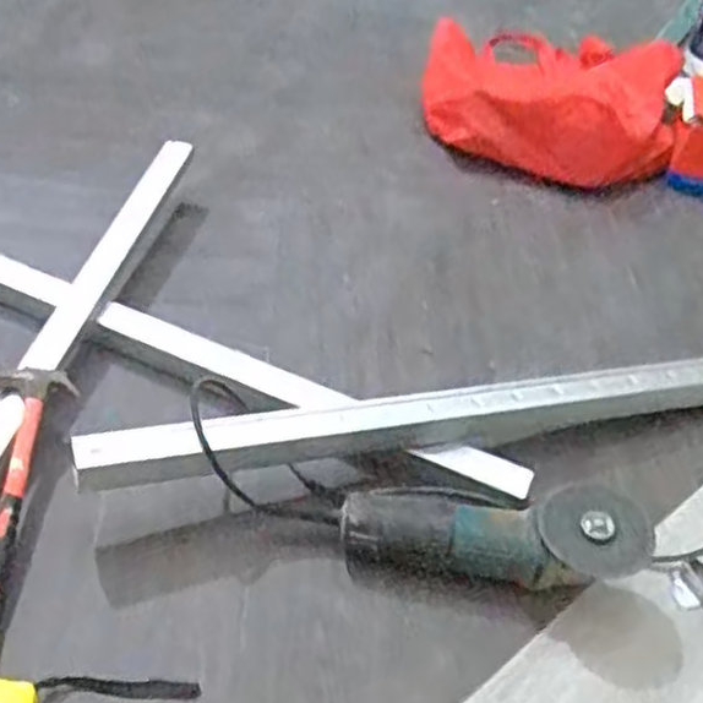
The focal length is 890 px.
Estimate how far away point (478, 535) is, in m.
0.78
